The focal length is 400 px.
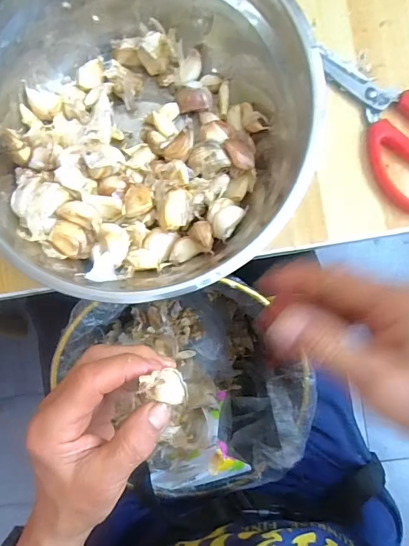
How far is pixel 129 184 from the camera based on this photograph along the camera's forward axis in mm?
309

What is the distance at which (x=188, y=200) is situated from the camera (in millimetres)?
312

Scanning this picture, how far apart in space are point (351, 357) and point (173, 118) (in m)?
0.242

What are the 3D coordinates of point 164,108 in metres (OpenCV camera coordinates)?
(-0.037, -0.133, 0.353)

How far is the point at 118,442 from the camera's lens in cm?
22.3

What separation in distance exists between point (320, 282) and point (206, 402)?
189 mm

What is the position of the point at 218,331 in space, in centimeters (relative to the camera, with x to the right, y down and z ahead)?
(1.2, 6.5, 42.6)

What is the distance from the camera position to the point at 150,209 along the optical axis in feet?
1.057

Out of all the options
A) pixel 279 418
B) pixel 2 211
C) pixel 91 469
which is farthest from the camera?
pixel 279 418

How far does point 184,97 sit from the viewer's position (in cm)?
35.1

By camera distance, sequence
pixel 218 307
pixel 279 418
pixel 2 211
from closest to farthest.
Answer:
1. pixel 2 211
2. pixel 279 418
3. pixel 218 307

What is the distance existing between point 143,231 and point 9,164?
0.124 metres

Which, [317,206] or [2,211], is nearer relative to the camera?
[2,211]

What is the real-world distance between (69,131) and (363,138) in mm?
240

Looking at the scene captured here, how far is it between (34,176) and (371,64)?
0.960 ft

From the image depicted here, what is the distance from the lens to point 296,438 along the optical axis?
37.0cm

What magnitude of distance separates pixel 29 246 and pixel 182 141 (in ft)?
0.488

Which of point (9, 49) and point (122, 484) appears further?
point (9, 49)

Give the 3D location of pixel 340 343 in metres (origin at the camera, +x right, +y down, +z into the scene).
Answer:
(0.075, 0.041, 0.232)

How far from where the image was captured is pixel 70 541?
0.775 feet

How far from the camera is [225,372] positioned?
18.46 inches

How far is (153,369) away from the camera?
24.0cm

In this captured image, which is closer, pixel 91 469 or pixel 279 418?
pixel 91 469
